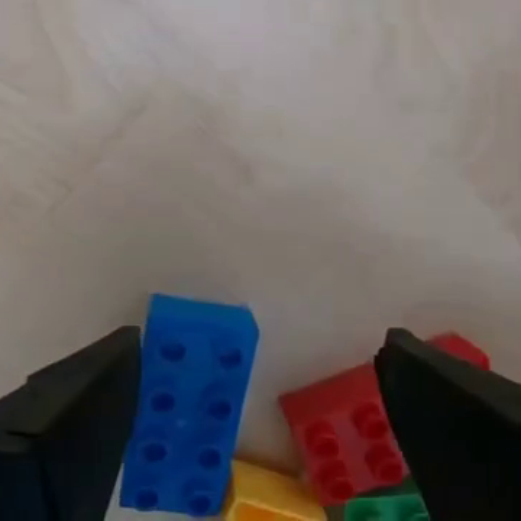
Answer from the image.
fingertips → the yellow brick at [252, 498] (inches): 2.6
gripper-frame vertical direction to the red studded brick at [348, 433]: down
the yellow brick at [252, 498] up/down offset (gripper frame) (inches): down: 2.5
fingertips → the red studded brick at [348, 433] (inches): 2.2
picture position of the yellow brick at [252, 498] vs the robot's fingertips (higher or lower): lower
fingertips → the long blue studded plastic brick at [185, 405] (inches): 1.6
